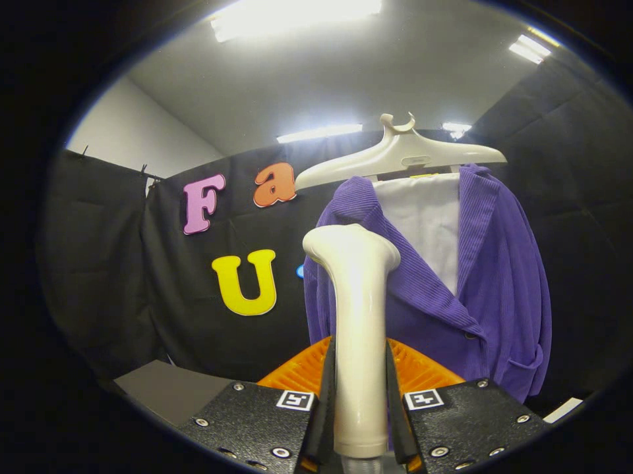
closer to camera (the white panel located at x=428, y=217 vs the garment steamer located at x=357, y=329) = The garment steamer
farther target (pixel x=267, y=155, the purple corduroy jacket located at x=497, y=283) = Pixel x=267, y=155
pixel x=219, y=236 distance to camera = 90.1 centimetres
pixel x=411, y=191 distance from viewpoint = 26.8 centimetres
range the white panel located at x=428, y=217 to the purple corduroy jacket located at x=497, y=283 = 14.5 centimetres
